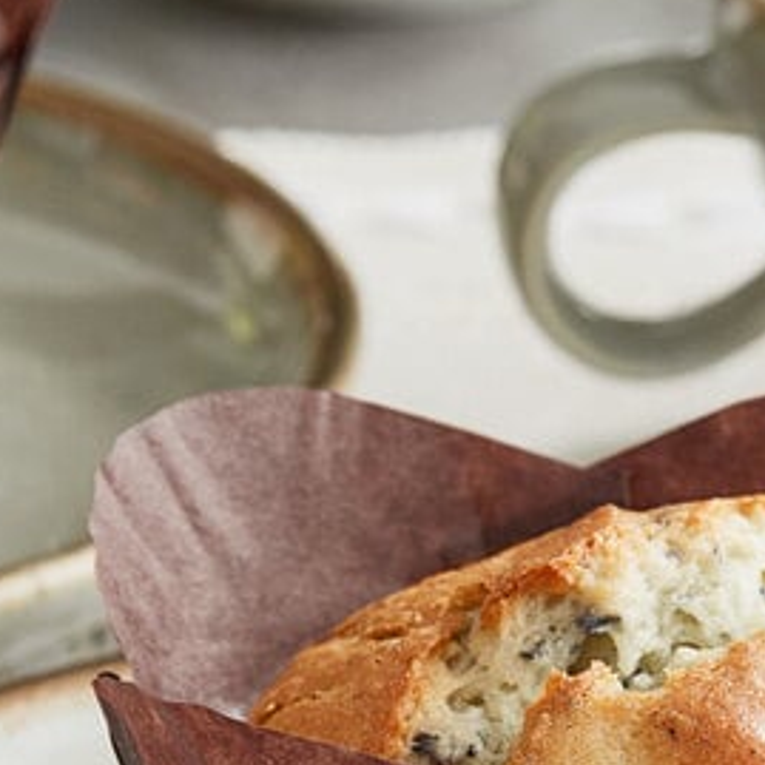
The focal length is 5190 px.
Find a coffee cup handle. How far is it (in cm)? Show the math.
Position in the image: (584, 140)
Endpoints: (584, 72), (681, 371)
Size in pixels = sqrt((681 - 584)^2 + (371 - 72)^2) = 314 px
Real size: about 3.6 cm
Depth = focal length * real size / size in pixels = 5190 * 3.6 / 314 = 59.5 cm
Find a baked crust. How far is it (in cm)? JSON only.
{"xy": [701, 695], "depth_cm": 42.7}
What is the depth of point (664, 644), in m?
0.441
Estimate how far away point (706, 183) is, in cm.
70.8
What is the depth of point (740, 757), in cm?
42.3
